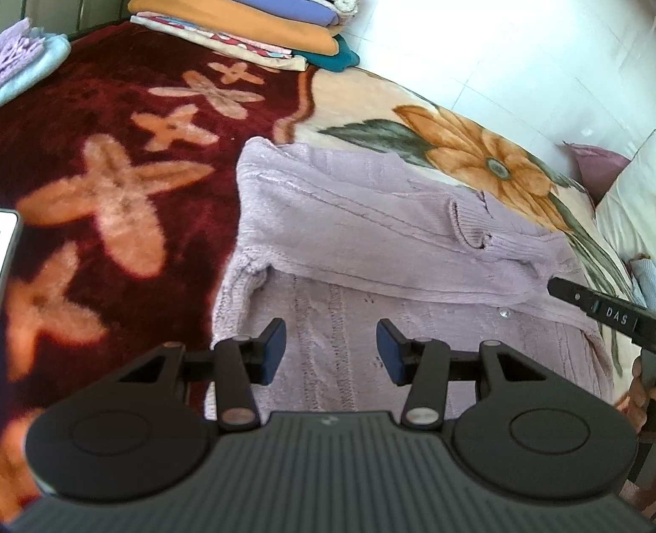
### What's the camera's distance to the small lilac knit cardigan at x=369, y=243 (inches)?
approximately 9.6 in

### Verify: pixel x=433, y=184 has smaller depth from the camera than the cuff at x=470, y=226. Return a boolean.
false

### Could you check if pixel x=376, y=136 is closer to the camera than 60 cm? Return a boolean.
true

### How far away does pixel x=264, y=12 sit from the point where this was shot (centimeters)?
approximately 43.6 cm

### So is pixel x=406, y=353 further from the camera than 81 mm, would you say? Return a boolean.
true

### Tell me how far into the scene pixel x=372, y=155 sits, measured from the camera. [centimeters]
approximately 35.8 cm

